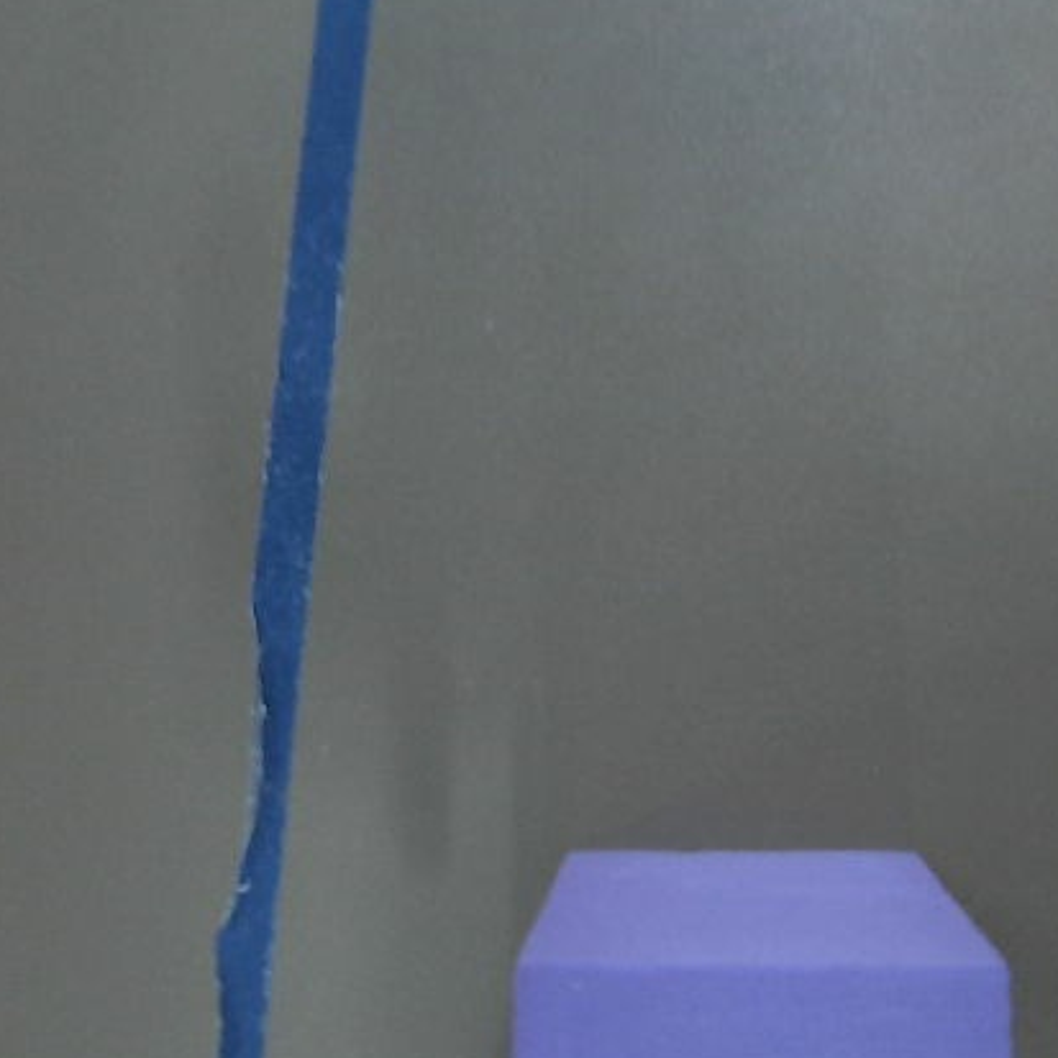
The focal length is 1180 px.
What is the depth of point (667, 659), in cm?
20.8
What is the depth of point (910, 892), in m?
0.176
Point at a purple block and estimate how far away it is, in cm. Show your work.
Location: (759, 984)
Opposite edges: (513, 982), (1010, 982)
Size in the image = 1010 − 513 = 497 px
Physical size ≈ 5.8 cm
Depth = focal length × physical size / size in the image = 1180 × 5.8 / 497 = 13.8 cm
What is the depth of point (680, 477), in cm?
21.0
